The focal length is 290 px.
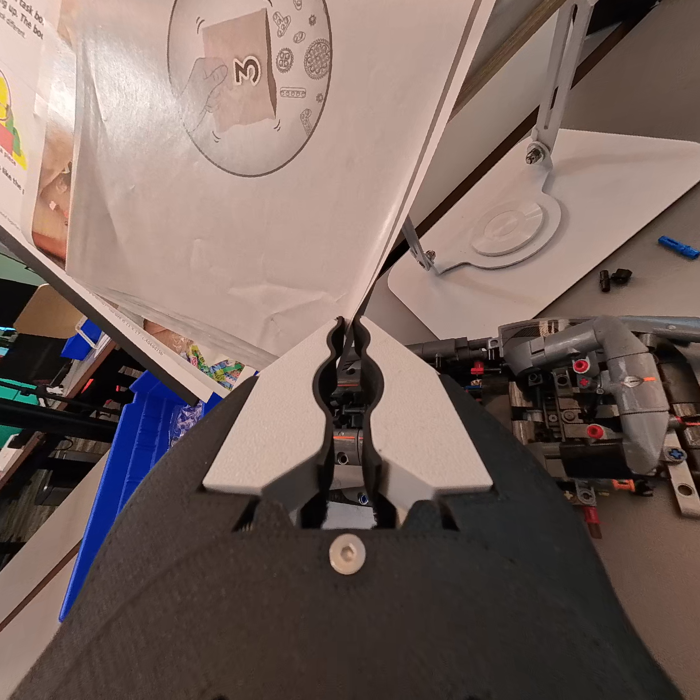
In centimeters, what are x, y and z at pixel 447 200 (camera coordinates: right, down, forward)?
(11.9, -18.1, 35.6)

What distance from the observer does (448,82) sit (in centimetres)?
10.9

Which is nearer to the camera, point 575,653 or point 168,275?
point 575,653

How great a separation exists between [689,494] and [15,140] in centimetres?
45.4

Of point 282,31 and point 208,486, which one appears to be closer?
point 208,486

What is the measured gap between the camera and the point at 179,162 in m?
0.154

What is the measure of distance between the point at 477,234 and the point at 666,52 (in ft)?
0.721

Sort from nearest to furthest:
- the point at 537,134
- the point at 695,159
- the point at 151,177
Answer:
1. the point at 151,177
2. the point at 695,159
3. the point at 537,134

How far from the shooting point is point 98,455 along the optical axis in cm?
258.6

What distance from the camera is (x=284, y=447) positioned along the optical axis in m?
0.072

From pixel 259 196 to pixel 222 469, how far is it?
0.429 feet

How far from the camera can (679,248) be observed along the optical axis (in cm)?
19.2

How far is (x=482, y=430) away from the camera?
2.99 inches

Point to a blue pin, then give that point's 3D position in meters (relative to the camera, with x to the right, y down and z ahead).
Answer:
[680,247], at (0.216, -0.067, 0.192)

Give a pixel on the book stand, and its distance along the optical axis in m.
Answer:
(606, 182), 0.243 m

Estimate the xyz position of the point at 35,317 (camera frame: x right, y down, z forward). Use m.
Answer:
(-1.550, -0.159, 1.447)

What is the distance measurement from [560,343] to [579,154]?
23.5 cm

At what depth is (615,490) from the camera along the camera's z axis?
167 mm

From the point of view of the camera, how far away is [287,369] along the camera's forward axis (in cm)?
9.8

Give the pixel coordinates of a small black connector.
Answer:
[615,278]
